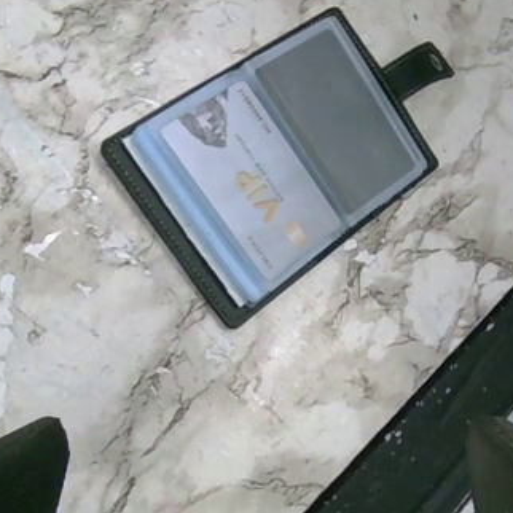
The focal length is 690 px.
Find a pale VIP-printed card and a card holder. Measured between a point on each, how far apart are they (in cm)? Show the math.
Pale VIP-printed card: pixel (230, 145), depth ≈ 32.6 cm
Card holder: pixel (271, 160), depth ≈ 33.6 cm
Difference in the image plane ≈ 2.0 cm
Depth difference = 33.6 - 32.6 = 1.0 cm
Total distance = √(difference in the image plane² + depth difference²) = √(2.0² + 1.0²) = 2.2 cm
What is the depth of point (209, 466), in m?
0.324
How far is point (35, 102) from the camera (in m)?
0.305
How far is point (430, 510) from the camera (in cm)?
37.1
